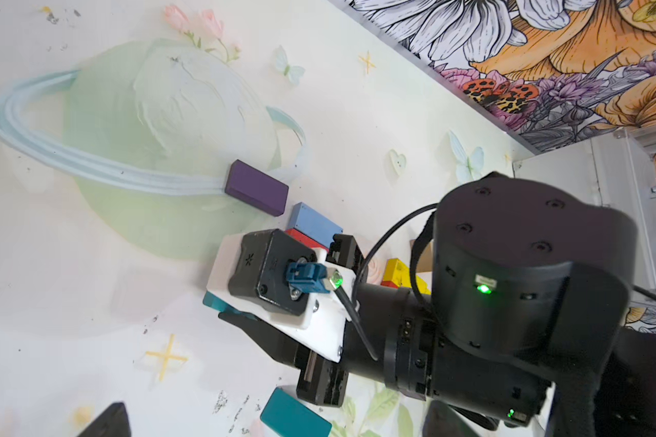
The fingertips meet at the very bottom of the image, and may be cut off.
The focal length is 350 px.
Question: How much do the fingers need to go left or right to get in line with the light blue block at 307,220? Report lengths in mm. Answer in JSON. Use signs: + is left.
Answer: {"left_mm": -27}

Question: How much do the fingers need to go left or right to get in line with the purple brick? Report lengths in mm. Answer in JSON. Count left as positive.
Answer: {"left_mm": 21}

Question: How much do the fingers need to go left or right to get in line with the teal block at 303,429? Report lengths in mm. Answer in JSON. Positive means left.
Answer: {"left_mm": -19}

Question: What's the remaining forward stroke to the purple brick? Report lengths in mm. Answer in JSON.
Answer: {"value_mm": 245}

